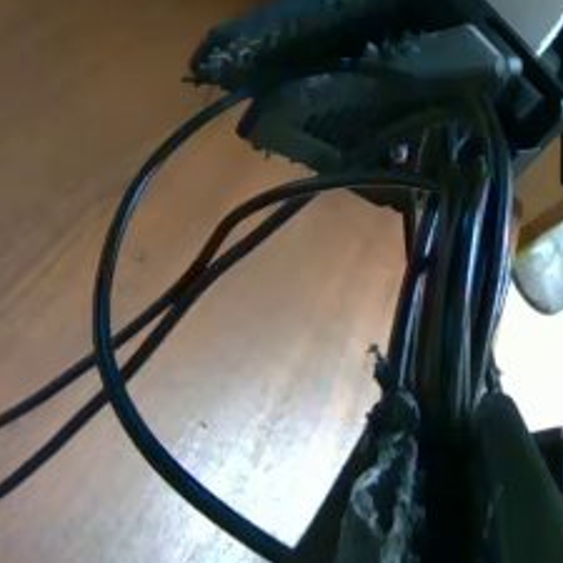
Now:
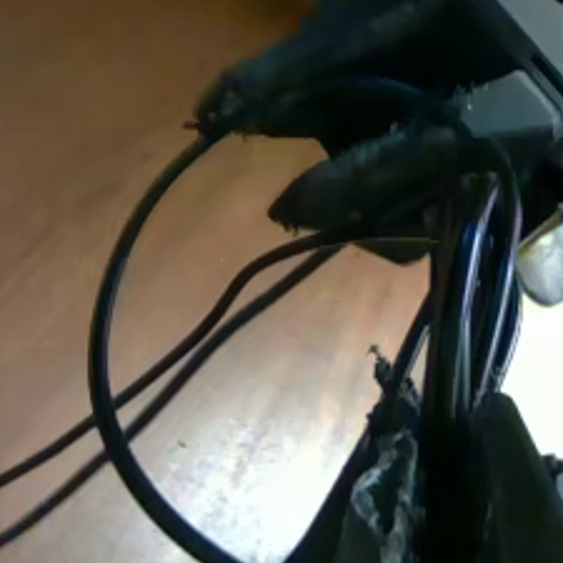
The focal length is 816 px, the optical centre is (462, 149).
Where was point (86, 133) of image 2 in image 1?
[104, 131]
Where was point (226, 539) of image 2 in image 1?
[247, 513]
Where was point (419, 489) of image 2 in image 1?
on the gripper
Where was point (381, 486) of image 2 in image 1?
on the gripper
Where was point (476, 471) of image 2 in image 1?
on the gripper
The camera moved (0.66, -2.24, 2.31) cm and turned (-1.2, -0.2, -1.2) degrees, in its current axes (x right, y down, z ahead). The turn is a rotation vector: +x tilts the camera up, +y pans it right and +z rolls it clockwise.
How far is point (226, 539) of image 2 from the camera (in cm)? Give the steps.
Match in image 1: (247, 513)
Lens distortion: small
Corrected for the turn = (247, 513) rotated by (1.2, 0.2, 1.2) degrees = (245, 488)
Disparity in y = 488 - 539 = -51 px
Pixels from centre = 488 - 149 = 339 px
Depth = (focal length · move down - pixels from centre · move ahead) / disparity = (816 · (-2.24) - 339 · 2.31) / (-51) = (-1827.84 - 783.09) / (-51) = -2610.93 / (-51) = 51.2 cm
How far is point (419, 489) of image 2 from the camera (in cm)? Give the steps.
Match in image 1: it moves with the camera, so can't triangulate
Depth by eye ≈ 7.3 cm
